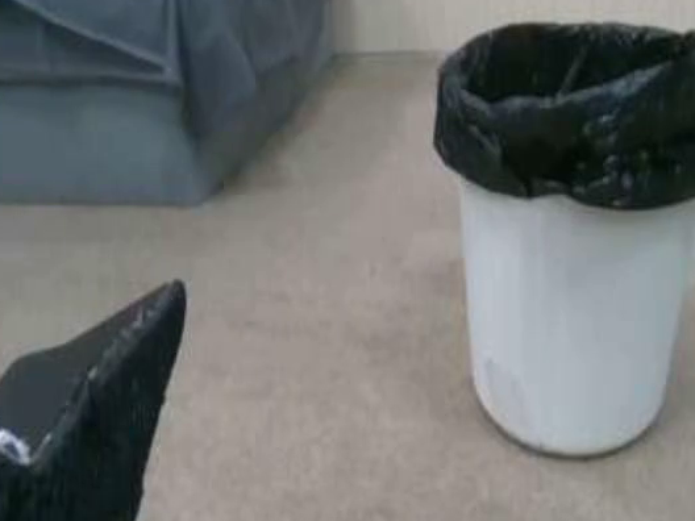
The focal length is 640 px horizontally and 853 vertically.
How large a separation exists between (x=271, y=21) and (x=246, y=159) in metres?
0.193

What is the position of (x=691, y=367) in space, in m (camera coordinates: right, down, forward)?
(0.359, 0.084, 0.650)

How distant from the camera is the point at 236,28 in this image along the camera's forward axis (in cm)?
107.0

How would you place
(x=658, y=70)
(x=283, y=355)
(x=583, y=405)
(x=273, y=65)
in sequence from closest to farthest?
(x=658, y=70)
(x=583, y=405)
(x=283, y=355)
(x=273, y=65)

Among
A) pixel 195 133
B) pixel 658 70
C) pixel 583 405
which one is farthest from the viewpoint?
pixel 195 133

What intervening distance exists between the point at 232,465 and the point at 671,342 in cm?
41.8

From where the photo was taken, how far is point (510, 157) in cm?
48.9

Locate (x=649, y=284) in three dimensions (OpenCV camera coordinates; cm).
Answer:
(24.6, 1.5, 51.3)

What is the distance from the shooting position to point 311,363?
0.735m

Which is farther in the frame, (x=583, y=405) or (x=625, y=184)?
(x=583, y=405)

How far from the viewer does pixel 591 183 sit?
0.465m

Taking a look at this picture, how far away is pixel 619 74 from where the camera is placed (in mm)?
636

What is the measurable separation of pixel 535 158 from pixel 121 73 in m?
0.742

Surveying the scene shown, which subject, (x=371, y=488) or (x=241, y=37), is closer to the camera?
(x=371, y=488)

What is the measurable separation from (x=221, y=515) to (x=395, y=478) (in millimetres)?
159

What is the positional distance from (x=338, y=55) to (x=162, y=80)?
787mm

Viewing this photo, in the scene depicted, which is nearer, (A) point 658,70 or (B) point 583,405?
(A) point 658,70

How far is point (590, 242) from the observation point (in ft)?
1.625

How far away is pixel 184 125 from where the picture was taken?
1.021 m

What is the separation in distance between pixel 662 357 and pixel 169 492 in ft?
1.506

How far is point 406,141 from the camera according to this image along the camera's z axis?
4.007ft

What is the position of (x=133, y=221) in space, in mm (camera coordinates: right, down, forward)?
(-346, -46, 1076)

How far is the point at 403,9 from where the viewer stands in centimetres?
164.0
